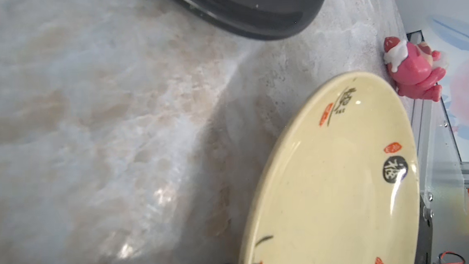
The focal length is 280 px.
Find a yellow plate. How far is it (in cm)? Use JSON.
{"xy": [330, 234], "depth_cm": 14.9}
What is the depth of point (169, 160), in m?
0.092
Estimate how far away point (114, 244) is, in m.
0.078
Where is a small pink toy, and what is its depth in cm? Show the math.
Location: (415, 65)
Endpoints: (386, 65), (444, 74)
Size in the image = √((444 − 386)² + (74 − 65)²) = 59 px
Physical size ≈ 5.2 cm
Depth = focal length × physical size / size in the image = 280 × 5.2 / 59 = 24.7 cm
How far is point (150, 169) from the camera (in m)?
0.087
